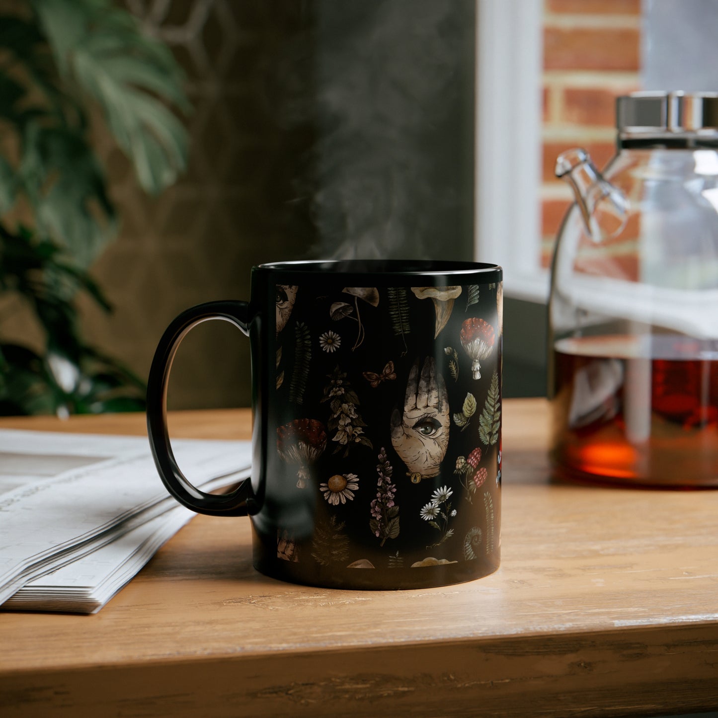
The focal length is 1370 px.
Judging from the image, the mug rim at (381, 268) is about 0.085 m long.
The image puts the mug handle at (160, 411) at a depth of 0.441 m.
Edge to edge, the mug handle at (160, 411) spans 0.039 m.
Of the black ceramic mug at (362, 421) and the mug rim at (381, 268), the camera is closer to the black ceramic mug.
Tip to tip, the mug handle at (160, 411) measures about 0.065 m.
As the crow flies, the mug handle at (160, 411) to the black ceramic mug at (362, 421) is 0.070 m.
